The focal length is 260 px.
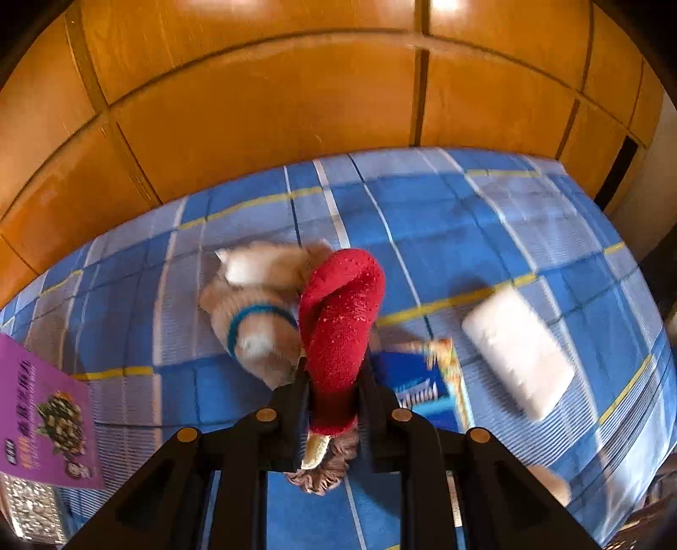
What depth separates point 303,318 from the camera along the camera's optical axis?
0.109 metres

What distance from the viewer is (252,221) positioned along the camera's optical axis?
0.789 ft

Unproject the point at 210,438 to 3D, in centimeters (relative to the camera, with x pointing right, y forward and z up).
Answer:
(-4.0, 6.9, -4.7)

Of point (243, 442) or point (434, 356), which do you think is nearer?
point (243, 442)

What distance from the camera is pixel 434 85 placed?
23.6 cm

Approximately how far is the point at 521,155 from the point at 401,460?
1.564 feet

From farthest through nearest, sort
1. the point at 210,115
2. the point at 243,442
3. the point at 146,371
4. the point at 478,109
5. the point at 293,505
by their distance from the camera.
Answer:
the point at 478,109 → the point at 210,115 → the point at 146,371 → the point at 293,505 → the point at 243,442

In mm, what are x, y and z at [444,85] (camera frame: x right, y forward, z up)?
(147, 235, 276)

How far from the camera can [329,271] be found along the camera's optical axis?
10.5 cm

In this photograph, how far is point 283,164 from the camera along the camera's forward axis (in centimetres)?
30.7

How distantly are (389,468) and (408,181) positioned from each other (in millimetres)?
270

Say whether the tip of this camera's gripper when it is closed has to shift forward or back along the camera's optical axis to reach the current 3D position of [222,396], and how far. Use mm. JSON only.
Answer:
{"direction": "forward", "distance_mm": 29}

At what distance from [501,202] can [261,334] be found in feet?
0.925

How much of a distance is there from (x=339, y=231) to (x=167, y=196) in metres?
0.260

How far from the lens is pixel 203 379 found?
164 millimetres

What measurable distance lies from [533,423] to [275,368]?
0.597ft

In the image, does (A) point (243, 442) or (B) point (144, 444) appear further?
(B) point (144, 444)

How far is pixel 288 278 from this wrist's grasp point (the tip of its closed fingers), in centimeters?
6.6

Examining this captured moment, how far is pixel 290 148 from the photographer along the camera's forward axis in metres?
0.291

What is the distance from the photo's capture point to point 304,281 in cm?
16.4

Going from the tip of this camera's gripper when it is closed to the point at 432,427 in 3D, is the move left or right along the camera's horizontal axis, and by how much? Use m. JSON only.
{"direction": "right", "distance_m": 0.030}

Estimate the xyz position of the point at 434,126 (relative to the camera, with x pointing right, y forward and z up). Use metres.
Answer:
(0.145, 0.292, 0.239)

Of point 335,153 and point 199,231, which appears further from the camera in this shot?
point 335,153

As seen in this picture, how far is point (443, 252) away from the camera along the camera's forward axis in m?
0.206

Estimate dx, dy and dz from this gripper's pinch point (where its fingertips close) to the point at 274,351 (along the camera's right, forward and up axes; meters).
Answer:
(-0.032, 0.005, 0.006)

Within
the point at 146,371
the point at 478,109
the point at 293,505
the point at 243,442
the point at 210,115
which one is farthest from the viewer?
the point at 478,109

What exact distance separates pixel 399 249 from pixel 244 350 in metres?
0.145
